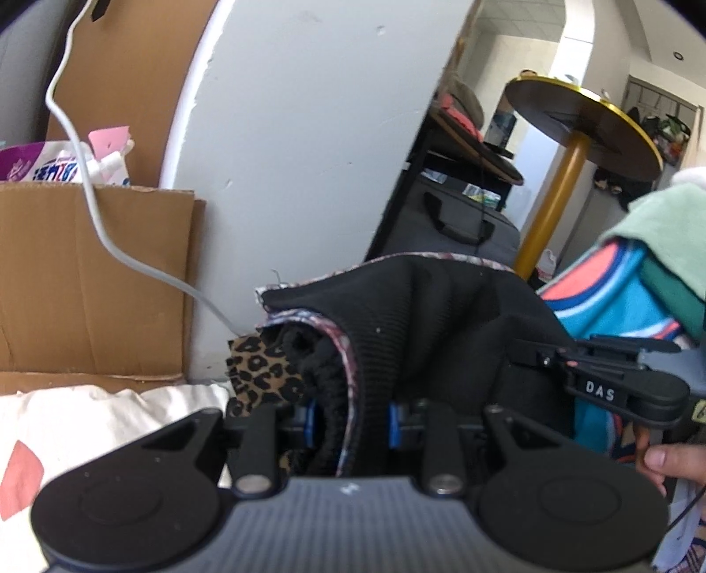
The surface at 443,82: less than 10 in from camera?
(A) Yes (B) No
(B) No
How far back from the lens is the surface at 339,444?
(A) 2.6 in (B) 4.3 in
(B) 4.3 in
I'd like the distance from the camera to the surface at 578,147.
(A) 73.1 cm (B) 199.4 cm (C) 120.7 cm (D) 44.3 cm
(A) 73.1 cm
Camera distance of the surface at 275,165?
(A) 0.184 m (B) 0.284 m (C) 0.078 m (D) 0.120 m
(B) 0.284 m
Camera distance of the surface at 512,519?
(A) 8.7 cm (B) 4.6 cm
(B) 4.6 cm
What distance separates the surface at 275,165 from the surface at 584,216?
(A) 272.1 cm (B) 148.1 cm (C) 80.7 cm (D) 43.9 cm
(A) 272.1 cm
